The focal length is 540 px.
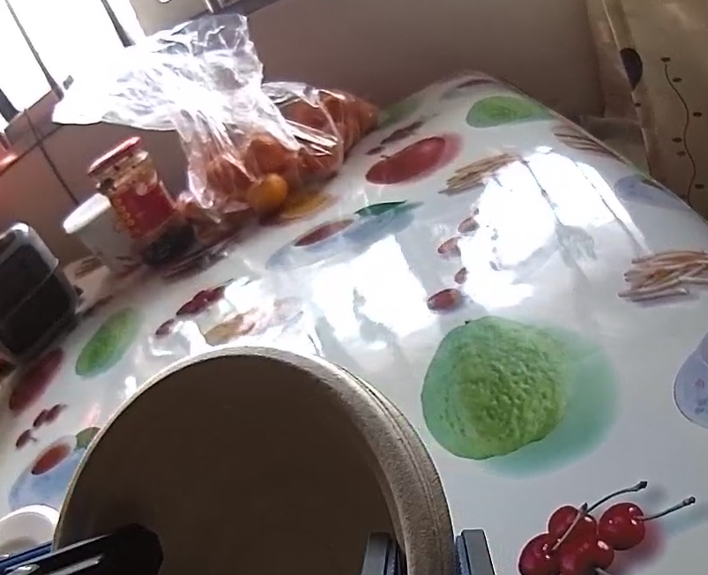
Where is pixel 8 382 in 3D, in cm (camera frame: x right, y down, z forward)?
(-40.6, 8.5, 53.5)

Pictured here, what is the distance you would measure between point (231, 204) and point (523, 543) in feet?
1.465

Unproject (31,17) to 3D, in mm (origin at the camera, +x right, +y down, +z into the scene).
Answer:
(-504, -450, 663)

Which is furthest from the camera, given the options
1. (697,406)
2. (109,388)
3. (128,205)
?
(128,205)

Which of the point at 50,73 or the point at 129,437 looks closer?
the point at 129,437

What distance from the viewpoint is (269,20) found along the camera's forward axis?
677 millimetres

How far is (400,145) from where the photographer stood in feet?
1.810

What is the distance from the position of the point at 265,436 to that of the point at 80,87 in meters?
0.582

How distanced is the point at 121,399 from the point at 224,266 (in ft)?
0.507

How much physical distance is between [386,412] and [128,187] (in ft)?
1.576

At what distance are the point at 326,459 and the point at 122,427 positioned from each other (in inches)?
2.70

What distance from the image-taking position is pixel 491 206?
37.1 cm

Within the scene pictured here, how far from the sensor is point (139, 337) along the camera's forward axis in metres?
0.447

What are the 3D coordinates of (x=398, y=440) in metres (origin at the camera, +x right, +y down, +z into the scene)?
(0.010, 0.033, 0.113)

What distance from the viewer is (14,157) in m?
0.767

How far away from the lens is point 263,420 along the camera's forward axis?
16.1cm

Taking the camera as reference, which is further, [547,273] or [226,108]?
[226,108]

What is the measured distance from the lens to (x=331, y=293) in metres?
0.368

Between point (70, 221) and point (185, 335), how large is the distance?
0.985 ft

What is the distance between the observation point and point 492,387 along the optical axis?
0.797 feet

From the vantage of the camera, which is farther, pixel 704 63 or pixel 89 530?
pixel 704 63

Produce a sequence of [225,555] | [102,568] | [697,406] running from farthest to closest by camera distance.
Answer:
[697,406] → [225,555] → [102,568]

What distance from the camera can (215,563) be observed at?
0.522 feet
